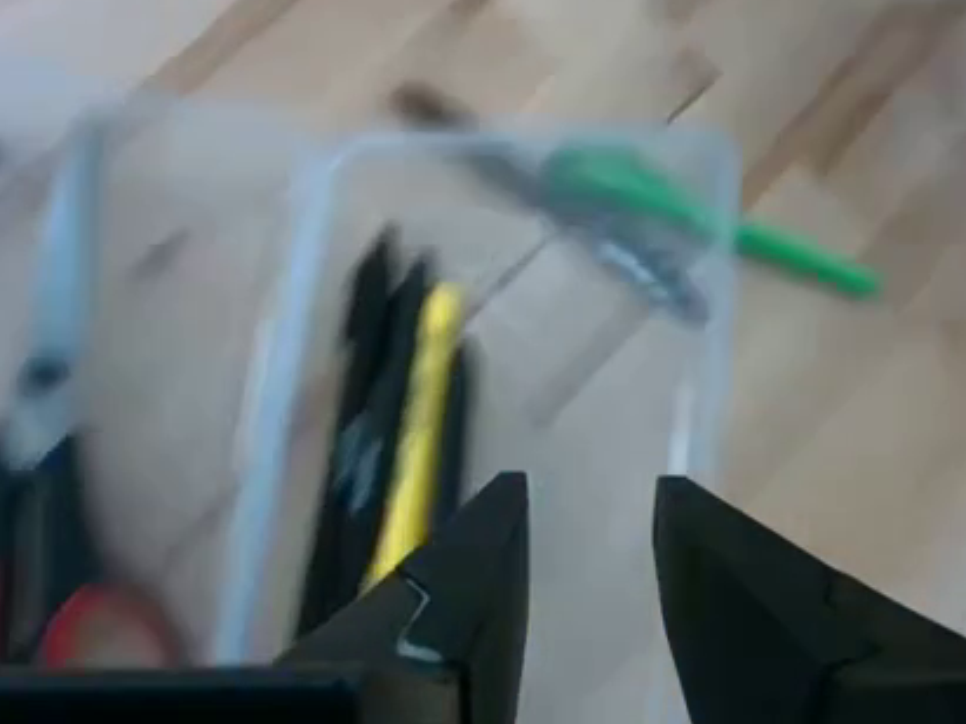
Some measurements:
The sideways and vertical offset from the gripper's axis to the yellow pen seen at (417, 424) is 4 cm to the left and 4 cm down.
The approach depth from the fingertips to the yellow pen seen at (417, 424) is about 13 cm.
